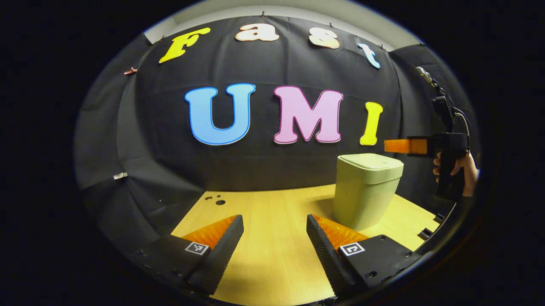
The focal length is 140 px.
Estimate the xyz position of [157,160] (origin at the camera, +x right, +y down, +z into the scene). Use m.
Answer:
(-0.656, 0.019, 0.566)

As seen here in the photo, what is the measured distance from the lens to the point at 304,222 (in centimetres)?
47.9

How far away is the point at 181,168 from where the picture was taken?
621 millimetres

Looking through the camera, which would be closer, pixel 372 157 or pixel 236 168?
pixel 372 157

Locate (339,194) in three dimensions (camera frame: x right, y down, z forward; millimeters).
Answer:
(251, 162, 460)

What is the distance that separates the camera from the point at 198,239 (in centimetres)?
8.2

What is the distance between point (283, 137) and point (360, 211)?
1.570 ft

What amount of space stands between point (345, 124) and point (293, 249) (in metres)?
0.677

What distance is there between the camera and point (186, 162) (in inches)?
24.27

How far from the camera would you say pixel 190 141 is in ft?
1.898

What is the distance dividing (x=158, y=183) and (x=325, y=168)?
963 millimetres

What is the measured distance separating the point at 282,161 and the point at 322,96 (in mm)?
421

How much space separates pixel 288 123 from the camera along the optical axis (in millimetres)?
604

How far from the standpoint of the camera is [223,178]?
0.693 meters

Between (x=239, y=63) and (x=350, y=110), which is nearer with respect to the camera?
(x=239, y=63)

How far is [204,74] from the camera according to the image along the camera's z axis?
1.589 feet

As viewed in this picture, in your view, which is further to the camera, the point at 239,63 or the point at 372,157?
the point at 239,63

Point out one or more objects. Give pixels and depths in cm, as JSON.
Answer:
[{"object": "pale wooden tabletop", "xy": [272, 220], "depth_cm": 50.4}, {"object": "sage-green plastic garbage bin", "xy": [364, 194], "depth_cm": 31.8}]
